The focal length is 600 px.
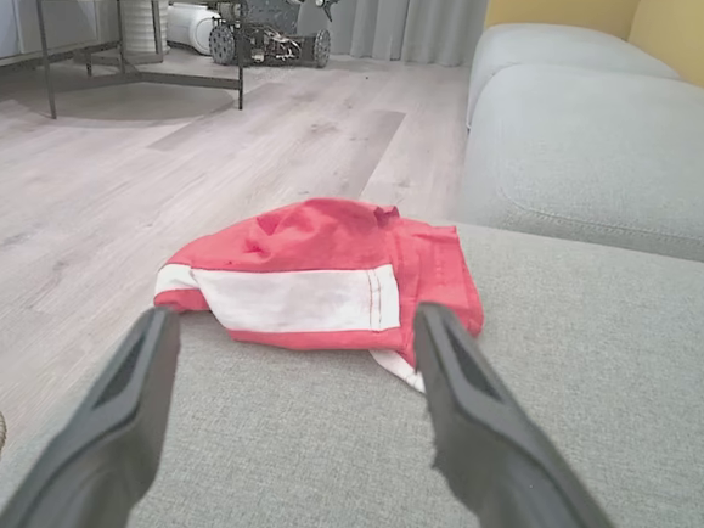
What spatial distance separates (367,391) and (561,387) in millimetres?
112

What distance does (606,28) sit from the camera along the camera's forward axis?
2.746m

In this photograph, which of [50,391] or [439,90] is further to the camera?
[439,90]

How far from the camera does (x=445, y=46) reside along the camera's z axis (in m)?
3.783

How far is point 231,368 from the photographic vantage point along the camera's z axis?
0.354 metres

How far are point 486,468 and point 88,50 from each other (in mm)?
3144

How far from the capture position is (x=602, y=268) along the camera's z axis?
0.509m

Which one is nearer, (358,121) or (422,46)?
(358,121)

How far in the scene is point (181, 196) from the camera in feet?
4.998

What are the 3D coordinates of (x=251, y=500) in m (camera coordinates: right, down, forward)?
(-0.048, 0.112, 0.275)

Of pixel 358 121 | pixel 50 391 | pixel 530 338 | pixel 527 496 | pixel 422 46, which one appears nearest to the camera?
pixel 527 496

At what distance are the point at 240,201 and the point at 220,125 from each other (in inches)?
28.45

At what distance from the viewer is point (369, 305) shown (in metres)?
0.369

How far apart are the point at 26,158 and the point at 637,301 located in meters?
1.718

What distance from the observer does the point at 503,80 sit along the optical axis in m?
1.482

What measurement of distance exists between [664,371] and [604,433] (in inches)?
3.04

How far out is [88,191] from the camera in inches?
58.88

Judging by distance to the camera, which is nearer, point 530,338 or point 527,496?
point 527,496

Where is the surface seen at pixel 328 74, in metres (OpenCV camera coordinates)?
(-0.128, -1.008, 3.178)

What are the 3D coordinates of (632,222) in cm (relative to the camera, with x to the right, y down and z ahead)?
(32.3, -4.8, 71.9)

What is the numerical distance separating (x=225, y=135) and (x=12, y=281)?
3.567ft

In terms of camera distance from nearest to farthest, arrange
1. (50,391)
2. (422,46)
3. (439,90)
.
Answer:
(50,391)
(439,90)
(422,46)

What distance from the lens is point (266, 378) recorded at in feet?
1.137
